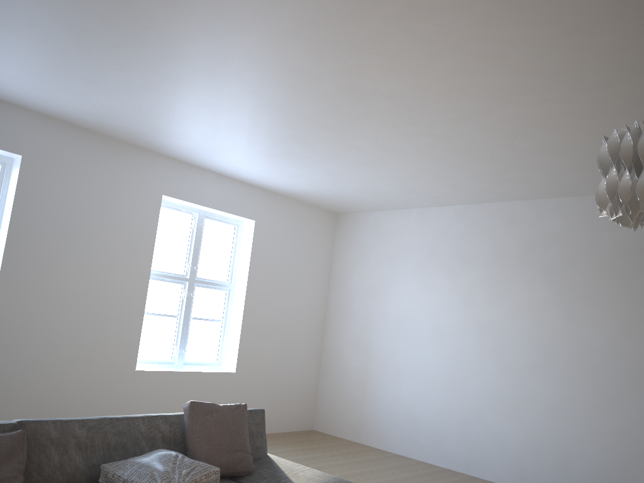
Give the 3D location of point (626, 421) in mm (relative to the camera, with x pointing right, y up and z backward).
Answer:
(2576, -1443, -4714)

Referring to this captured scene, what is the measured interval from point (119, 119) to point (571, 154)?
3.59m

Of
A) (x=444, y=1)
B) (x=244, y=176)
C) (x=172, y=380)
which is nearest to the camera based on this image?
(x=444, y=1)

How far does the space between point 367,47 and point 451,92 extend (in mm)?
704

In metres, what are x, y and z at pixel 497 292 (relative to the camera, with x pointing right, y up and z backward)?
(1.79, -0.43, -5.69)

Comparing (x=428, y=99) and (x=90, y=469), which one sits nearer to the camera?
(x=90, y=469)

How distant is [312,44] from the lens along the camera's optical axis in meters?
3.01

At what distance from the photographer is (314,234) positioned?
709 cm

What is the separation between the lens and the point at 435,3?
252 cm

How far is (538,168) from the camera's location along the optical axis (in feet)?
15.2

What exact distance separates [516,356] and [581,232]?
1333 millimetres

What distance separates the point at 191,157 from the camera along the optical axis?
18.0 feet

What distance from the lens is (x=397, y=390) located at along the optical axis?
630 centimetres

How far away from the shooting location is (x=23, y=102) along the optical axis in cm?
445

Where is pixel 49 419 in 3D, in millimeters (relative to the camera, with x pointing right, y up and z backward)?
(-1260, -782, -2584)

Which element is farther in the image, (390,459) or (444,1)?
(390,459)

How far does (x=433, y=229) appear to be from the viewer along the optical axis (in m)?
6.35

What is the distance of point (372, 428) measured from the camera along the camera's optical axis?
6435 millimetres

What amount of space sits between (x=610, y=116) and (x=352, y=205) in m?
3.61

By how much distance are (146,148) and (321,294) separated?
9.52ft

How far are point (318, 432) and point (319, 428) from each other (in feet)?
0.24

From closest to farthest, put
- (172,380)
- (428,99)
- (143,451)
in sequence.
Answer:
(143,451), (428,99), (172,380)

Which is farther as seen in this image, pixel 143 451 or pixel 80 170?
pixel 80 170
